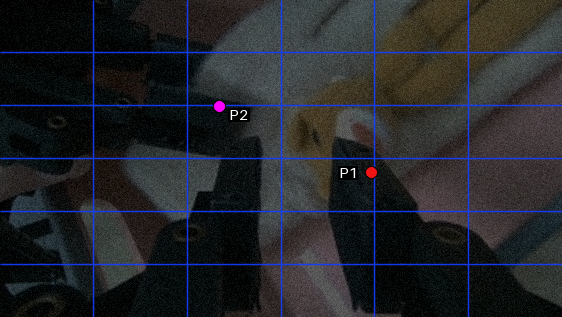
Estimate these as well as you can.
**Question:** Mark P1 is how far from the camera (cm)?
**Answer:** 8.6 centimeters

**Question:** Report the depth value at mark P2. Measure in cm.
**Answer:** 14.6 centimeters

